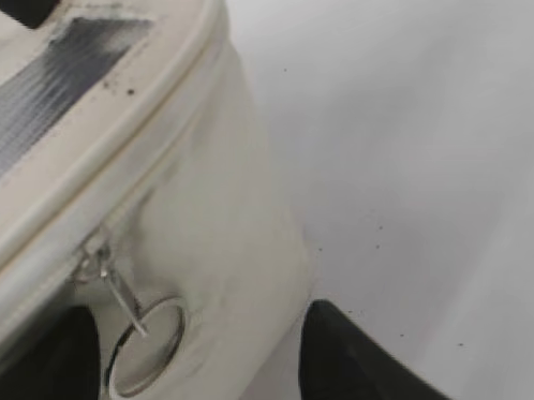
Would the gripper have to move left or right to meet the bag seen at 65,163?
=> In the photo, the bag seen at 65,163 is found to the left of the gripper.
